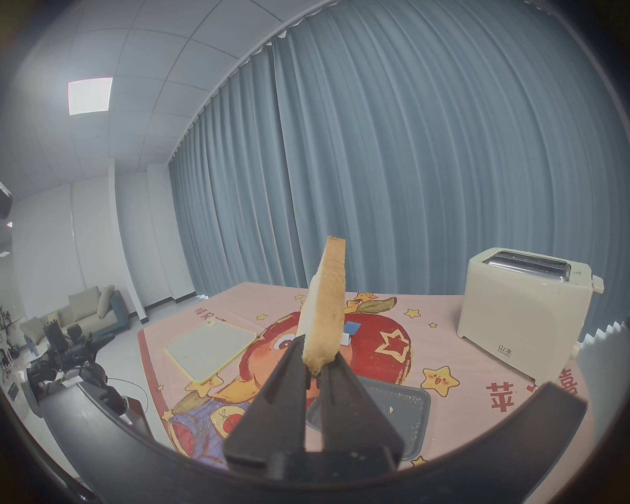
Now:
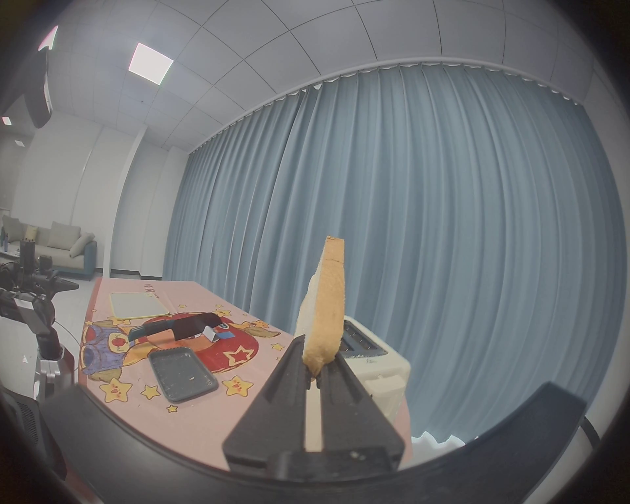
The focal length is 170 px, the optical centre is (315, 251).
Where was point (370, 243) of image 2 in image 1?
[422, 173]
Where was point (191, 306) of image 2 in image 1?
[272, 313]
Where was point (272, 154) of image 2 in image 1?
[265, 118]
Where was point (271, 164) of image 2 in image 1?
[269, 129]
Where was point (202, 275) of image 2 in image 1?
[238, 274]
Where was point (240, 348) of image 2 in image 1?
[385, 335]
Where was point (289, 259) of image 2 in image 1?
[334, 220]
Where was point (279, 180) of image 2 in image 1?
[287, 140]
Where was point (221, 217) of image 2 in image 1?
[234, 207]
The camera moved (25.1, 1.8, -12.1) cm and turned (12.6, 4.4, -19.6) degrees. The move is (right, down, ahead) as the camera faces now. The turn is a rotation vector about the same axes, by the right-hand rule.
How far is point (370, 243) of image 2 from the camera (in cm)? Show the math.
Match in image 1: (422, 173)
Lens distortion: too large to triangulate
Depth ≈ 95.8 cm
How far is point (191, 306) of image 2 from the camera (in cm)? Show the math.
Match in image 1: (272, 313)
Lens distortion: too large to triangulate
Depth ≈ 58.6 cm
